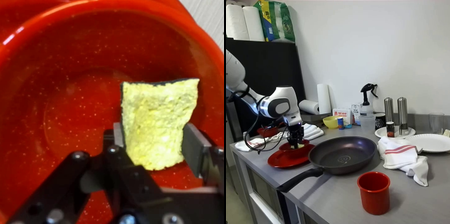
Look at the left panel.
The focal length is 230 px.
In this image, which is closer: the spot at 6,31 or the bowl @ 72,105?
It looks like the spot at 6,31 is nearer.
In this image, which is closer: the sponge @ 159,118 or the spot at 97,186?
It looks like the spot at 97,186 is nearer.
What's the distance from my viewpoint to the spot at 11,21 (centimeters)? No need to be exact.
It's 15cm away.
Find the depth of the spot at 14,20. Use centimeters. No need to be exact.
That's 15cm.
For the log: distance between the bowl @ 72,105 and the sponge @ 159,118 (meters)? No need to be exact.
Roughly 0.07m in a straight line.
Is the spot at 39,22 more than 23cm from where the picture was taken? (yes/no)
No
